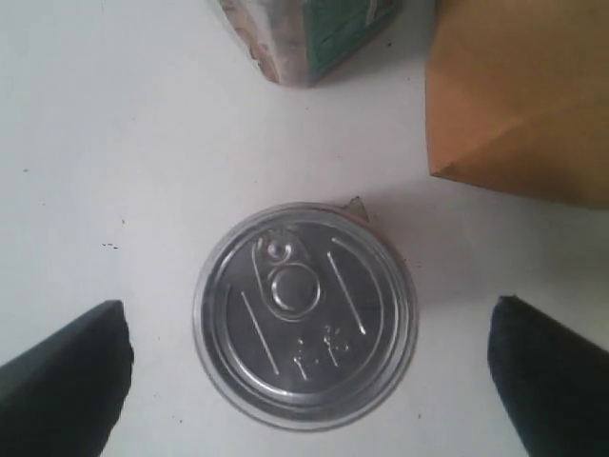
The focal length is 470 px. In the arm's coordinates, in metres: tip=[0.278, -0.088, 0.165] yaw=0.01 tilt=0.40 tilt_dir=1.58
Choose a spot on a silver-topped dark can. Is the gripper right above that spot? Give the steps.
Silver-topped dark can: pixel (304, 317)
Going straight down, the gripper lands at: (307, 308)
Error right in the image ~ -0.001 m
Error up in the image ~ -0.003 m
Image right, in the arm's axes = (cos(yaw), sin(yaw)) = (cos(0.01), sin(0.01)) = (1.000, 0.010)
Image up, in the arm's axes = (-sin(yaw), cos(yaw)) = (-0.010, 1.000)
Move = error right * image right + error up * image up = -0.001 * (1.000, 0.010) + (-0.003) * (-0.010, 1.000) = (-0.001, -0.003) m
Target = tip + move = (0.278, -0.088) + (-0.001, -0.003) = (0.277, -0.091) m
Distance to move = sqrt((-0.001)**2 + (-0.003)**2) = 0.003 m
Lined up (within 0.02 m)? 0.003 < 0.02, so yes
